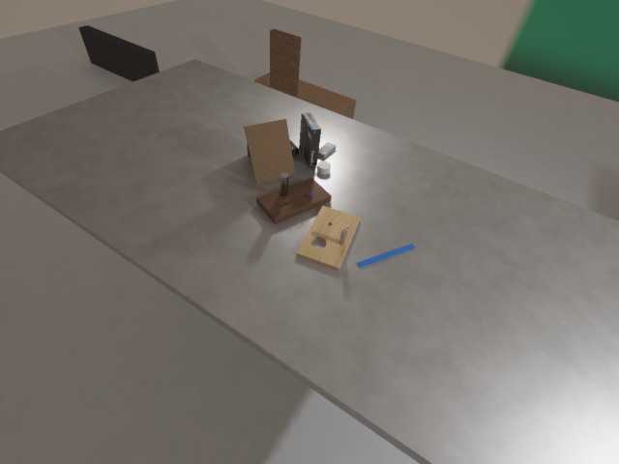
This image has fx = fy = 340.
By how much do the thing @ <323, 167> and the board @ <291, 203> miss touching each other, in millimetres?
54

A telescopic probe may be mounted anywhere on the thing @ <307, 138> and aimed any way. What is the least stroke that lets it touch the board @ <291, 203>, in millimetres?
81

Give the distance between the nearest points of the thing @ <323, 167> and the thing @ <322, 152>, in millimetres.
40

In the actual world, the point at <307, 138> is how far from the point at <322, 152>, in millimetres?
90

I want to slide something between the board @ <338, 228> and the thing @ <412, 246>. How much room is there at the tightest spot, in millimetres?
34

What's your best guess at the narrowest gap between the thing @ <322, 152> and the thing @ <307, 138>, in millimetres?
12

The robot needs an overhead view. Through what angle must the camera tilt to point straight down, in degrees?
44

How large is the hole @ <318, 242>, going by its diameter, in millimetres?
39

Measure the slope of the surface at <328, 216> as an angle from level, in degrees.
0

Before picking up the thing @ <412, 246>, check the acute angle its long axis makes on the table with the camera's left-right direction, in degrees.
26

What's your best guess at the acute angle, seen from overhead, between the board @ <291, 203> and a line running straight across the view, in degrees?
35

